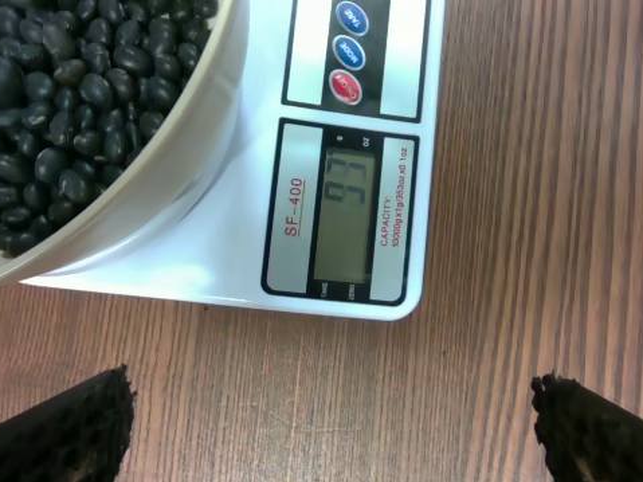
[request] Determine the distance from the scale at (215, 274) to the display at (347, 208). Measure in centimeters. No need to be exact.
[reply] 5 centimeters
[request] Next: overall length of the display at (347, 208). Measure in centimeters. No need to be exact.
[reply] 5 centimeters
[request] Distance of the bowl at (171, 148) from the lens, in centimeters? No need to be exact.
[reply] 9 centimeters
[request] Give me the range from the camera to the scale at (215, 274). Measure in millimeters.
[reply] 162 millimeters
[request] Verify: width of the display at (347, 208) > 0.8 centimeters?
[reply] Yes
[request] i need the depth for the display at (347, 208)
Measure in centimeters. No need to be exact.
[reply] 17 centimeters
